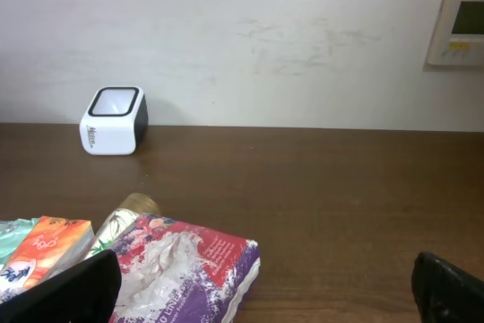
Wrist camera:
**Question:** If you push the orange packet at (59, 236) sideways from its right side, as seen from the camera, does it move toward the gripper or away from the gripper?
**Answer:** away from the gripper

**Question:** To centre the teal packet at (3, 234) in the photo, should the camera be panned right or left?
**Answer:** left

